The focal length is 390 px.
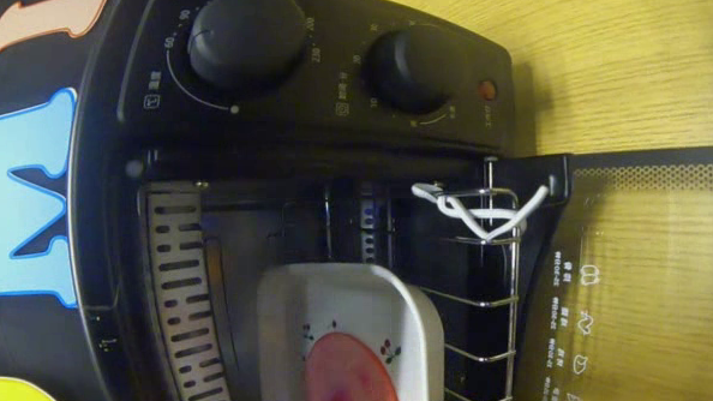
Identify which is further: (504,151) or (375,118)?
(504,151)

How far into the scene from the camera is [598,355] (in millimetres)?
140

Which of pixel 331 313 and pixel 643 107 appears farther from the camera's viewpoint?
pixel 331 313

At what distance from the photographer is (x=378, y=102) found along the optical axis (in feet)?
0.445

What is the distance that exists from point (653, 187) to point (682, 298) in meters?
0.053

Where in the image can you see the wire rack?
[486, 359]

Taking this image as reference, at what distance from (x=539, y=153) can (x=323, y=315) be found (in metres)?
0.149

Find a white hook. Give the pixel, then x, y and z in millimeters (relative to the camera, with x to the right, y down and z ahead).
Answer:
[478, 219], at (43, 7, 135)

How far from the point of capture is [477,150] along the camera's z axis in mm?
157

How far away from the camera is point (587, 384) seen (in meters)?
0.142

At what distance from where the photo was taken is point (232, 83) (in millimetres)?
107

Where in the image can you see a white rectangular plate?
(346,306)

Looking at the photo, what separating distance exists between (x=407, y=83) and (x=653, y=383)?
17.1 centimetres

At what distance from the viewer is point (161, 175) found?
0.359 ft

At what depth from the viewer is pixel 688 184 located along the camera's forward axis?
0.369 feet

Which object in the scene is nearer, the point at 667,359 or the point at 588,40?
the point at 667,359

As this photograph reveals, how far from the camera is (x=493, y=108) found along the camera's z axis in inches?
6.31

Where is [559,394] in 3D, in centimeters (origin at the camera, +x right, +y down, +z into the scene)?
(9.9, 11.0, 15.5)

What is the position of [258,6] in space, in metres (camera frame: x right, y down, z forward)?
(-0.032, -0.067, 0.102)

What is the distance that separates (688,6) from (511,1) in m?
0.107

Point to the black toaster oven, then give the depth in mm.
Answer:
(316, 129), 126 mm
